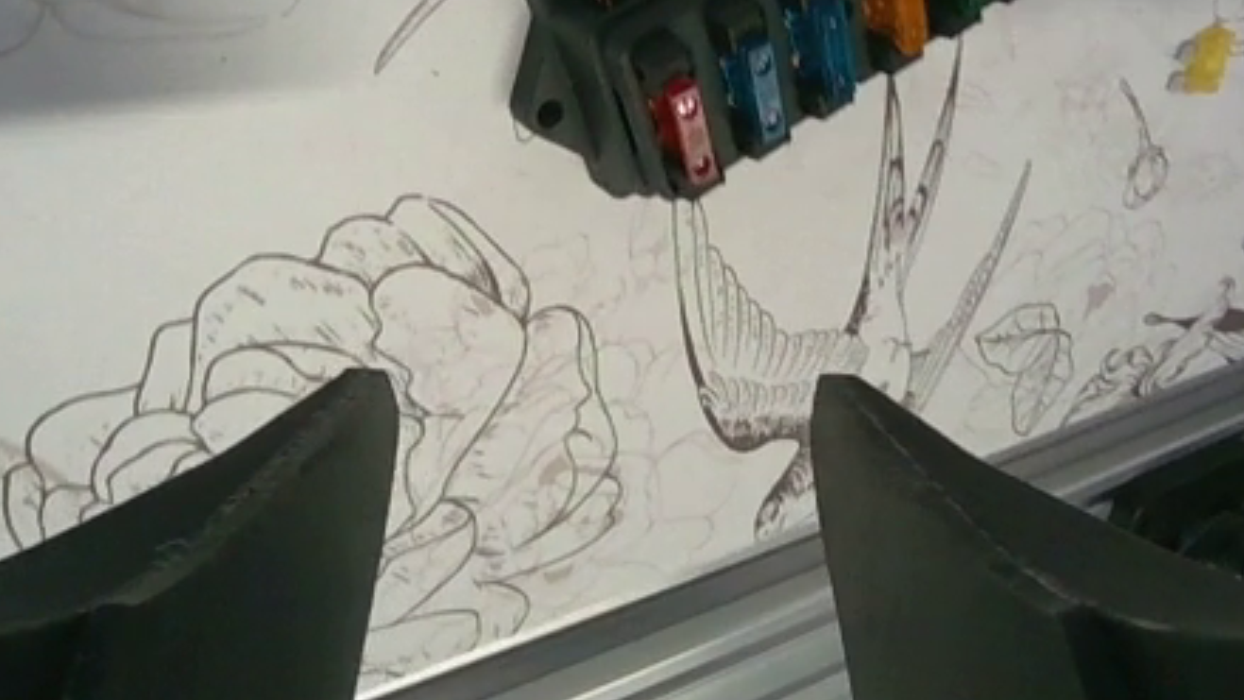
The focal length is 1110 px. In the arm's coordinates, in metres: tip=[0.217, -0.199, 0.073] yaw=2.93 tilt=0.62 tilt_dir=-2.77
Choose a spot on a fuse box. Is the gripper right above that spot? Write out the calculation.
Fuse box: at (797, 41)
Spot straight below the gripper: (379, 185)
Gap right in the image ≈ 0.072 m
Gap up in the image ≈ 0.023 m
Image right, in the arm's axes = (cos(yaw), sin(yaw)) = (cos(2.93), sin(2.93)) = (-0.978, 0.210)
Image up, in the arm's axes = (-sin(yaw), cos(yaw)) = (-0.210, -0.978)
Move = gap right × image right + gap up × image up = 0.072 × (-0.978, 0.210) + 0.023 × (-0.210, -0.978) = (-0.075, -0.007) m
Target = tip + move = (0.217, -0.199) + (-0.075, -0.007) = (0.142, -0.206) m
Length of the move = √((-0.075)² + (-0.007)²) = 0.075 m
Lined up (within 0.02 m)? 0.075 ≥ 0.02, so no
